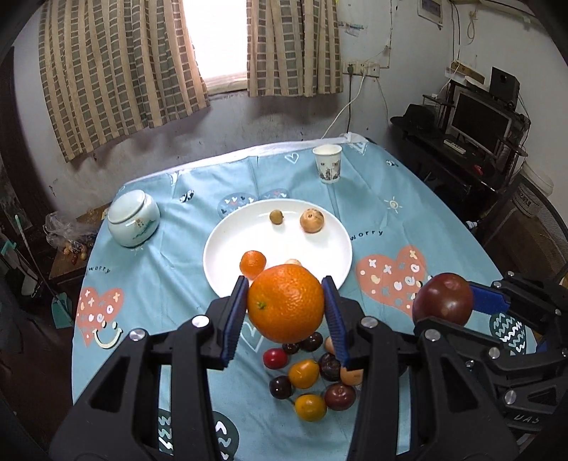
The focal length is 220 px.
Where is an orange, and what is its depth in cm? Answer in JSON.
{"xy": [286, 303], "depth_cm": 9.9}
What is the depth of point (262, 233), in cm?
42.6
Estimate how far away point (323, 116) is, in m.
1.10
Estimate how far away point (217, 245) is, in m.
0.39
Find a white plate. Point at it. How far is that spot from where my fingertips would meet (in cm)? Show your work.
Where the fingertips would meet: at (283, 281), depth: about 13.1 cm
White plate: at (329, 262), depth: about 36.5 cm
Ahead = object depth - fingertip depth = 36.5 - 13.1 = 23.4 cm
Right of the fingertips: about 7.9 cm
Down from the fingertips: about 3.1 cm
Straight-line distance = sqrt(ahead^2 + right^2 + down^2) = sqrt(23.4^2 + 7.9^2 + 3.1^2) = 24.9 cm
